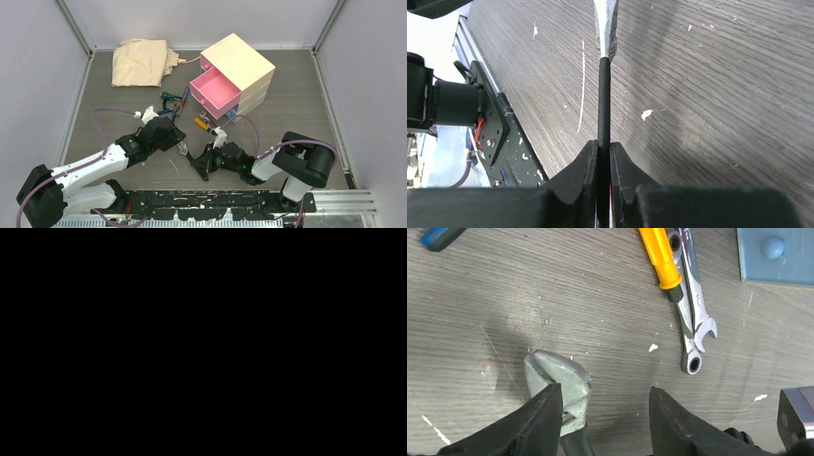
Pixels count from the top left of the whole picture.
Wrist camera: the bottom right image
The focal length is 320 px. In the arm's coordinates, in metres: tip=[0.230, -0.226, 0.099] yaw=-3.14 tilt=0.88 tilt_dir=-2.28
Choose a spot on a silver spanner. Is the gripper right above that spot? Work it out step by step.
Silver spanner: at (697, 308)
Going straight down, the gripper lands at: (566, 373)
Error right in the picture ~ 0.166 m
Error up in the picture ~ 0.023 m
Picture right, in the arm's axes = (cos(yaw), sin(yaw)) = (cos(-3.14), sin(-3.14)) = (-1.000, -0.002)
Picture up, in the arm's axes = (-sin(yaw), cos(yaw)) = (0.002, -1.000)
Move = error right * picture right + error up * picture up = 0.166 * (-1.000, -0.002) + 0.023 * (0.002, -1.000) = (-0.166, -0.023) m
Target = tip + move = (0.230, -0.226) + (-0.166, -0.023) = (0.064, -0.249) m
Length of the move = sqrt((-0.166)**2 + (-0.023)**2) = 0.168 m
Lined up (within 0.02 m)? 0.168 >= 0.02, so no
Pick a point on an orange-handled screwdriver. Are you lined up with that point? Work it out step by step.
Orange-handled screwdriver: at (656, 239)
Going straight down, the gripper lands at: (566, 373)
Error right in the picture ~ 0.098 m
Error up in the picture ~ 0.079 m
Picture right, in the arm's axes = (cos(yaw), sin(yaw)) = (cos(-3.14), sin(-3.14)) = (-1.000, -0.002)
Picture up, in the arm's axes = (-sin(yaw), cos(yaw)) = (0.002, -1.000)
Move = error right * picture right + error up * picture up = 0.098 * (-1.000, -0.002) + 0.079 * (0.002, -1.000) = (-0.098, -0.079) m
Target = tip + move = (0.230, -0.226) + (-0.098, -0.079) = (0.132, -0.305) m
Length of the move = sqrt((-0.098)**2 + (-0.079)**2) = 0.126 m
Lined up (within 0.02 m)? 0.126 >= 0.02, so no
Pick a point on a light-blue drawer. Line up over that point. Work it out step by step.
Light-blue drawer: at (779, 242)
Going straight down, the gripper lands at: (566, 373)
Error right in the picture ~ 0.220 m
Error up in the picture ~ 0.084 m
Picture right, in the arm's axes = (cos(yaw), sin(yaw)) = (cos(-3.14), sin(-3.14)) = (-1.000, -0.002)
Picture up, in the arm's axes = (-sin(yaw), cos(yaw)) = (0.002, -1.000)
Move = error right * picture right + error up * picture up = 0.220 * (-1.000, -0.002) + 0.084 * (0.002, -1.000) = (-0.220, -0.084) m
Target = tip + move = (0.230, -0.226) + (-0.220, -0.084) = (0.010, -0.310) m
Length of the move = sqrt((-0.220)**2 + (-0.084)**2) = 0.235 m
Lined up already (within 0.02 m)? 0.235 >= 0.02, so no
